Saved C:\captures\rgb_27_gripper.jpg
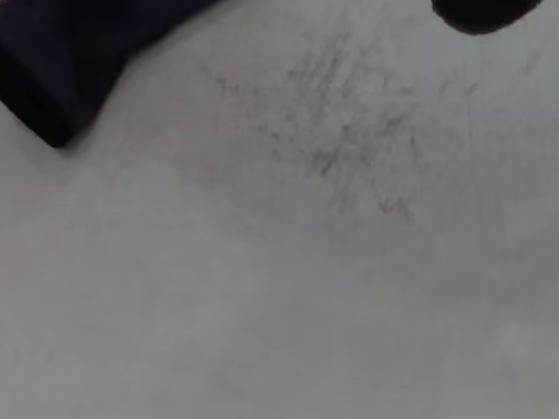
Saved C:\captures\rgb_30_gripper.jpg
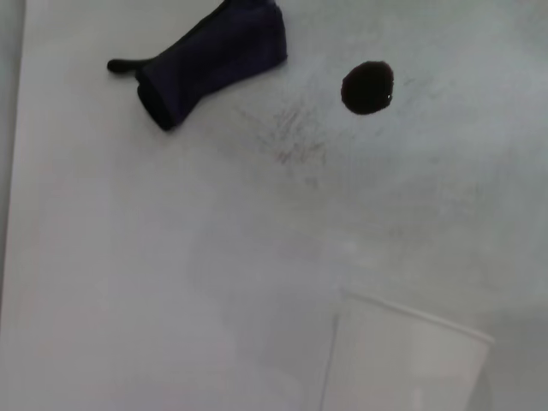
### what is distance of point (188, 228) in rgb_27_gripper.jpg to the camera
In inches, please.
Roughly 11.9 inches

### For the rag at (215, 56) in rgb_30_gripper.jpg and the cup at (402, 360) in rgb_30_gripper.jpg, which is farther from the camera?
The rag

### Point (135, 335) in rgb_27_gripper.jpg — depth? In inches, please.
Roughly 11.7 inches

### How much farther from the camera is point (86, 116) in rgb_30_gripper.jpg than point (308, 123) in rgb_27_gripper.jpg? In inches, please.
5.9 inches

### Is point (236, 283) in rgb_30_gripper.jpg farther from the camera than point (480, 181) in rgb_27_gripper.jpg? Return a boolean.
True

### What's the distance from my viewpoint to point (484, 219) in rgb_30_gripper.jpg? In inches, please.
Roughly 11.1 inches

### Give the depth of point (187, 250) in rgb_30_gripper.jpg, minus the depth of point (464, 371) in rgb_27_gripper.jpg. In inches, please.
4.4 inches

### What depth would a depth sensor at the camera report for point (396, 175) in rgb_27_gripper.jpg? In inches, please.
Roughly 10.6 inches

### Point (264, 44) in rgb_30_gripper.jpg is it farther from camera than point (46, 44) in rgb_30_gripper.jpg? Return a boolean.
False

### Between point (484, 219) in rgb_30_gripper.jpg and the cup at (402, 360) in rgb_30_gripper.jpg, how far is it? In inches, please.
Roughly 3.4 inches

